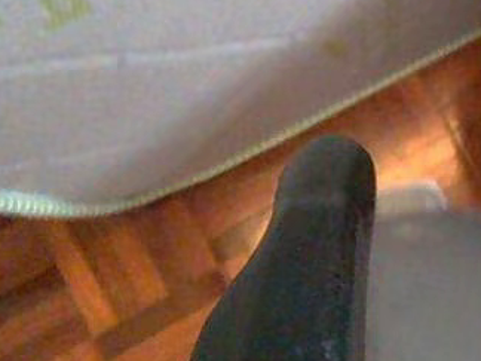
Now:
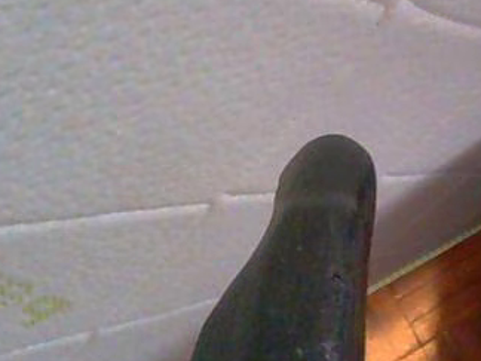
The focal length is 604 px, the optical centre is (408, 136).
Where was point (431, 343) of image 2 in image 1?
[460, 131]
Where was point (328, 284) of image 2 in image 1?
on the gripper
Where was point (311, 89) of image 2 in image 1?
out of view
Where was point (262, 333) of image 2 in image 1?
on the gripper
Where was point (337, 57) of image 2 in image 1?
out of view
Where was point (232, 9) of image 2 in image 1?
out of view
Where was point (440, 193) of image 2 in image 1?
out of view
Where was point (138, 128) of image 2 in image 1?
out of view
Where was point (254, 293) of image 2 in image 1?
on the gripper
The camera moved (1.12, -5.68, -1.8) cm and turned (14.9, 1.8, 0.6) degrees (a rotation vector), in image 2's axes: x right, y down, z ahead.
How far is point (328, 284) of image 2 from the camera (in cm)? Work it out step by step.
Same point in image 1: it moves with the camera, so can't triangulate
Depth ≈ 6.4 cm
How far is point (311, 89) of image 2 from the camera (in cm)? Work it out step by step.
Same point in image 1: out of view, so can't triangulate
Depth ≈ 20.6 cm
